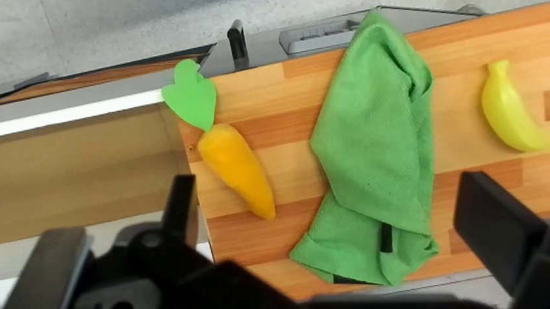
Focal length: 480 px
> distance camera the carrot
In cm, please. Roughly is fine. Answer in a sentence.
It's roughly 44 cm from the lens.
> distance camera the towel
In cm, please. Roughly is fine. Answer in a sentence.
It's roughly 44 cm from the lens.
> distance camera the banana
In cm, please. Roughly is fine. Answer in a sentence.
It's roughly 42 cm from the lens.
